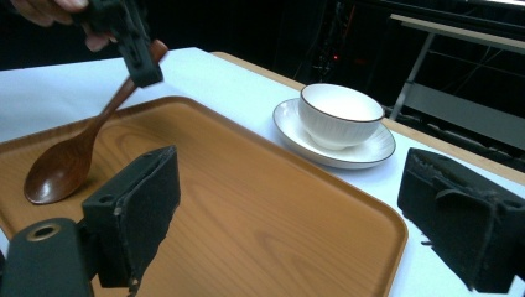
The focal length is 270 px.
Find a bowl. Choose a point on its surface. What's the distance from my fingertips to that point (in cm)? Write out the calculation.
Where the fingertips would meet: at (283, 169), depth ≈ 11.2 cm
Bowl: at (327, 116), depth ≈ 32.5 cm
Forward = object depth − fingertip depth = 32.5 − 11.2 = 21.3 cm
Right of the fingertips ≈ 7.1 cm
Down from the fingertips ≈ -4.7 cm
Total distance = √(forward² + right² + down²) = √(21.3² + 7.1² + (-4.7)²) = 22.9 cm
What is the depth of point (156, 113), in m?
0.40
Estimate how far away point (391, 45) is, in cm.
163.4
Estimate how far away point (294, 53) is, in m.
1.60
